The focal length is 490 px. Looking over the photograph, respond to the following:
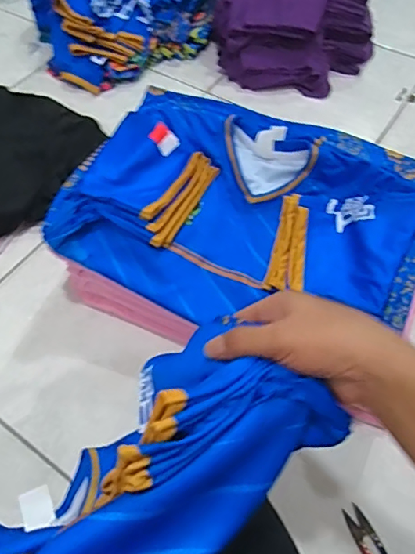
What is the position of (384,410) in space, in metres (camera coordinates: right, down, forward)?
(0.124, 0.094, 0.353)

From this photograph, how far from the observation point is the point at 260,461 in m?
0.358

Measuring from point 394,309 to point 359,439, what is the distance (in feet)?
0.669

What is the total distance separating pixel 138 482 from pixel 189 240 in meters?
0.425

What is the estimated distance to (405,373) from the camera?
13.31 inches

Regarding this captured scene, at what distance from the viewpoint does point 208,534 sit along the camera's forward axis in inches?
13.92

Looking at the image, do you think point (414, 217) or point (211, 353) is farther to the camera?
point (414, 217)

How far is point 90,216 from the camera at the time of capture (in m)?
0.679

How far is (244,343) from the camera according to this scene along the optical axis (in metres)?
0.360

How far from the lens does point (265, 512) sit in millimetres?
545

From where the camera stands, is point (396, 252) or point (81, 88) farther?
point (81, 88)

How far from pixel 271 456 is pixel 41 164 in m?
0.775

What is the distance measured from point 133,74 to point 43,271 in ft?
1.908

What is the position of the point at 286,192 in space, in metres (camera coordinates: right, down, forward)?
(0.120, -0.129, 0.738)

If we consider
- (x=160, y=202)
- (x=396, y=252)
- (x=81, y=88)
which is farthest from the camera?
(x=81, y=88)

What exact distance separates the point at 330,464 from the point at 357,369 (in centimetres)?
41.6

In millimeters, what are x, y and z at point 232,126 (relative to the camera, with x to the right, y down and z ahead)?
(40, -241, 769)

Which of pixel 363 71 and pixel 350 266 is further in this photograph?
pixel 363 71

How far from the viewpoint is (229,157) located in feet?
2.467

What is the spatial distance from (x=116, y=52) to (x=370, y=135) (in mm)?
618

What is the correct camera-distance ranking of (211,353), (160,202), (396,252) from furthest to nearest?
(160,202) → (396,252) → (211,353)

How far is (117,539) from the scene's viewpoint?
34.3 cm

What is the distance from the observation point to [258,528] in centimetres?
53.5
